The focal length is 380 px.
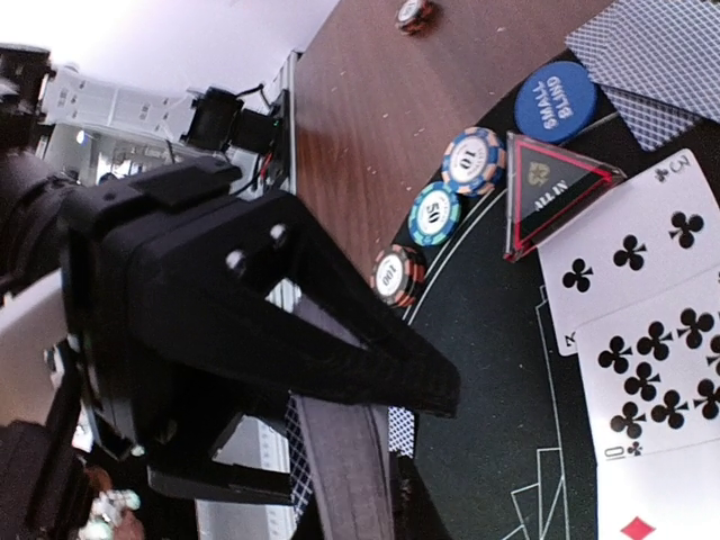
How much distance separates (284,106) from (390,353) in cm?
53.1

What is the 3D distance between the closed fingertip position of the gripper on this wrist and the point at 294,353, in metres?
0.041

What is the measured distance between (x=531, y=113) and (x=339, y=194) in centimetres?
20.6

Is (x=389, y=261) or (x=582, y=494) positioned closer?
(x=582, y=494)

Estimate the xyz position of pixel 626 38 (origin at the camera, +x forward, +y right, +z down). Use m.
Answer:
(0.132, 0.127, -0.111)

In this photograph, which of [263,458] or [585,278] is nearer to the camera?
[585,278]

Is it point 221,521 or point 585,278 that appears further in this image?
point 221,521

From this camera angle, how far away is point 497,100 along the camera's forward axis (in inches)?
8.13

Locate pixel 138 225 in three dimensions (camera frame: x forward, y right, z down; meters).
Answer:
(0.076, -0.052, -0.009)

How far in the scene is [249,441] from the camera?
419 mm

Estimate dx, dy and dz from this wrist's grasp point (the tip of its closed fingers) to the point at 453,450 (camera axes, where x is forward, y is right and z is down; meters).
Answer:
(0.091, 0.045, 0.043)

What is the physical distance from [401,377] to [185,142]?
46.4 cm

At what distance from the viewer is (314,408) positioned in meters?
0.079

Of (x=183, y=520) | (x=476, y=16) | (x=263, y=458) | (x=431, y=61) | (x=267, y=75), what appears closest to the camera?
(x=476, y=16)

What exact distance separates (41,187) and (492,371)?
0.214 meters

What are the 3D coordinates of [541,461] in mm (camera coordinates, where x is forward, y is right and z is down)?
(142, 78, 86)

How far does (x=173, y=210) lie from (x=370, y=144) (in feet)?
0.834

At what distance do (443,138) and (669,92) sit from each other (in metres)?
0.150

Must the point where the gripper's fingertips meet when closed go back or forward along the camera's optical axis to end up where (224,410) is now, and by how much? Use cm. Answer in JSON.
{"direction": "forward", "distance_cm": 2.6}

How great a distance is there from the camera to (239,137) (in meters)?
0.498

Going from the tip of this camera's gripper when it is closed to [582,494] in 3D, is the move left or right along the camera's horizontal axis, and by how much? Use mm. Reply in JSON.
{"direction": "right", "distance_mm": 88}

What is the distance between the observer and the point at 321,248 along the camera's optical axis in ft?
0.359

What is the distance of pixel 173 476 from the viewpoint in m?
0.096

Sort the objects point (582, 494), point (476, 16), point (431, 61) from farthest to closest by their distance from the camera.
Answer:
point (431, 61) → point (476, 16) → point (582, 494)

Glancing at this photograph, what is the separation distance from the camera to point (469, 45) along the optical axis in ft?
0.767

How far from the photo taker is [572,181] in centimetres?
15.2

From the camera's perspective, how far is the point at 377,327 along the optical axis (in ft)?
0.352
